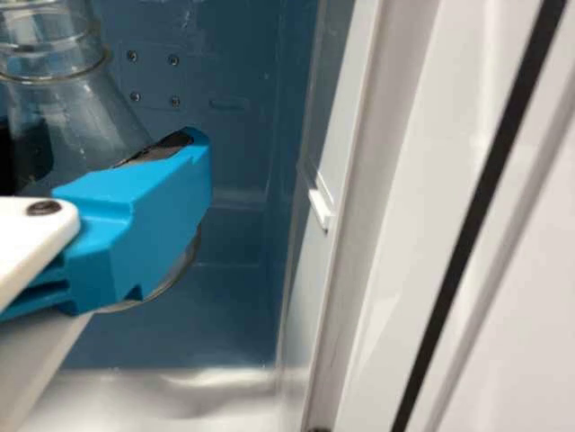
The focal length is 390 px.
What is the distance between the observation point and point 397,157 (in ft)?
0.422

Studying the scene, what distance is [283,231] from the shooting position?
267mm

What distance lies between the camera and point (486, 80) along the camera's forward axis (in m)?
0.096

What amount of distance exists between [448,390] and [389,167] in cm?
7.3

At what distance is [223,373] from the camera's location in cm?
27.4

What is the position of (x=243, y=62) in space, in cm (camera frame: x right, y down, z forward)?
(-3.1, -11.9, 30.3)

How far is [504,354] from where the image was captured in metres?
0.107

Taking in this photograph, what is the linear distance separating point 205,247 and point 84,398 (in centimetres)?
16.1

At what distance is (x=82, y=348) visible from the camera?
280mm

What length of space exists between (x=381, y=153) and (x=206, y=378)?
209 mm

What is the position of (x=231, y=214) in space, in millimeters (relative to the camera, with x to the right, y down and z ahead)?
(-49, -2, 363)

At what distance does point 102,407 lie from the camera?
0.245m

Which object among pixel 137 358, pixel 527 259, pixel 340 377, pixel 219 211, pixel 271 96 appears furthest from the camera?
pixel 219 211

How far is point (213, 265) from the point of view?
0.381 m

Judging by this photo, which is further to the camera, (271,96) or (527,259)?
(271,96)

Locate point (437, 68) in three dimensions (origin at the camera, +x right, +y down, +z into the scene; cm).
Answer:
(4.2, -4.1, 10.9)

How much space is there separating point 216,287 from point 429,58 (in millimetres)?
286

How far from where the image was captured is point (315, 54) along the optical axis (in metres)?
0.189

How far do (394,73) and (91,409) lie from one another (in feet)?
0.831

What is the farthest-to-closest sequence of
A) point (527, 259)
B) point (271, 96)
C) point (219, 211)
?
point (219, 211) → point (271, 96) → point (527, 259)

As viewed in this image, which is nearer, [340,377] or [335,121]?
[335,121]

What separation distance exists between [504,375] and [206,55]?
0.915ft

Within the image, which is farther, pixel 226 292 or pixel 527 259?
pixel 226 292
